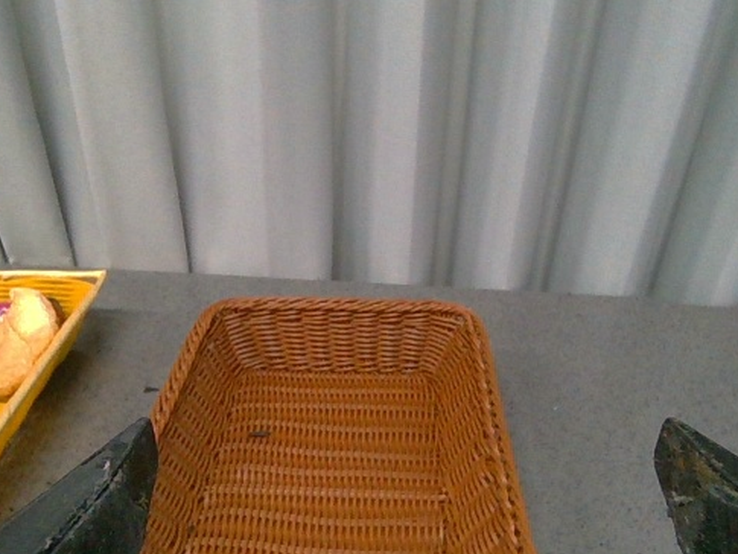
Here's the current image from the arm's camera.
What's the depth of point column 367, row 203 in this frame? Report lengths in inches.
Approx. 26.6 inches
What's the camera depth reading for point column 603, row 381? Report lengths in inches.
Approx. 21.9 inches
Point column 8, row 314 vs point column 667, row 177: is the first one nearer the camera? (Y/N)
Y
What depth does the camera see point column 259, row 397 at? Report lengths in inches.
Approx. 19.8 inches
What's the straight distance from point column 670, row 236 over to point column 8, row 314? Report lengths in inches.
Approx. 26.7 inches
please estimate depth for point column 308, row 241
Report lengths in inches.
Approx. 27.2 inches
